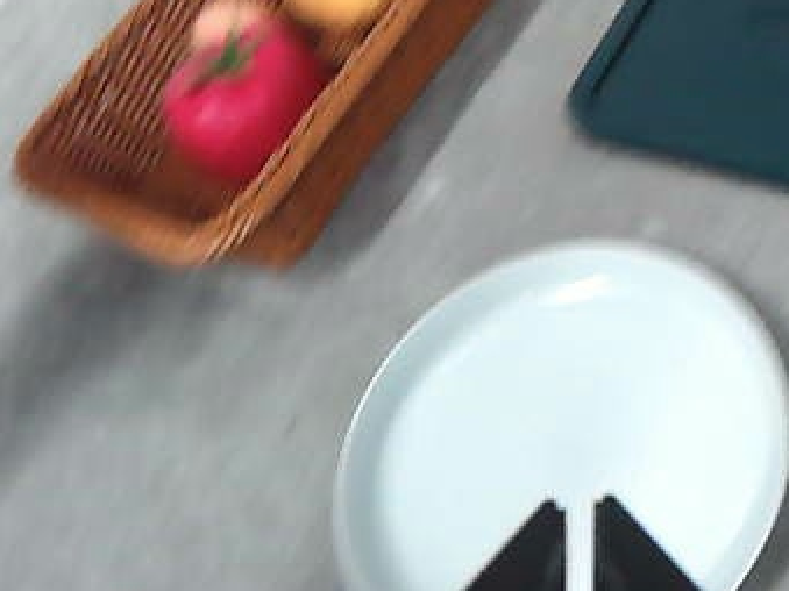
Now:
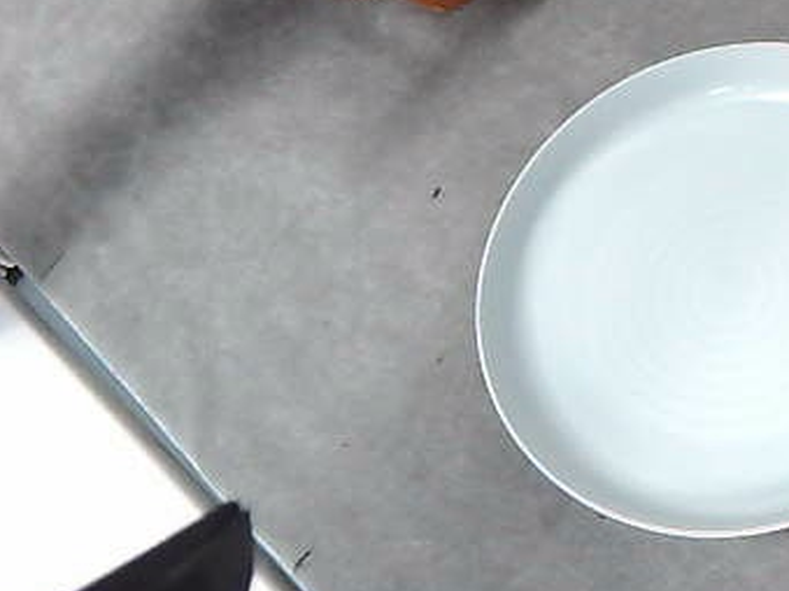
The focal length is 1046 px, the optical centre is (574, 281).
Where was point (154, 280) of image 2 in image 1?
[20, 565]
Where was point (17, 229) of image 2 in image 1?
out of view
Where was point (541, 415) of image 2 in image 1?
out of view
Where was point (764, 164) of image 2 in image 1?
[581, 349]
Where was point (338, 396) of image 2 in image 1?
out of view
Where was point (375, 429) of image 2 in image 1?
out of view
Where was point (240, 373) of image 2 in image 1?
out of view
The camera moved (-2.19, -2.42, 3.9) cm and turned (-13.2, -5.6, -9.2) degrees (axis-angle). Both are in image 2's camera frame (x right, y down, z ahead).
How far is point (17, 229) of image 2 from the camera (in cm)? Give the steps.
Match in image 1: out of view, so can't triangulate
Depth ≈ 54.0 cm
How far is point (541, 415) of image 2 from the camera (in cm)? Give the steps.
Match in image 1: out of view, so can't triangulate
Depth ≈ 38.0 cm
